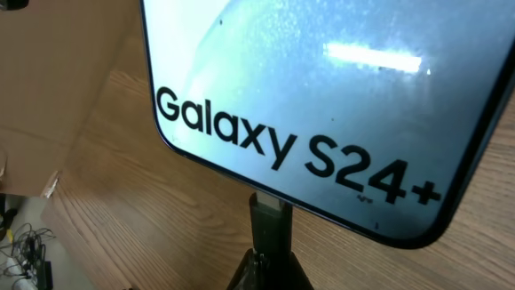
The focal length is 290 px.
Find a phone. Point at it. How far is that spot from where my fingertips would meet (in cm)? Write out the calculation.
Where the fingertips would meet: pixel (277, 264), depth ≈ 9.5 cm
Phone: pixel (332, 99), depth ≈ 5.5 cm
Forward = object depth - fingertip depth = 5.5 - 9.5 = -4.0 cm
Right of the fingertips ≈ 1.1 cm
Down from the fingertips ≈ -4.6 cm
Total distance = √(forward² + right² + down²) = √((-4.0)² + 1.1² + (-4.6)²) = 6.2 cm
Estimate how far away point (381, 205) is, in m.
0.056
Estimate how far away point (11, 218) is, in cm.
256.2
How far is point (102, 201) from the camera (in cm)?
64.0
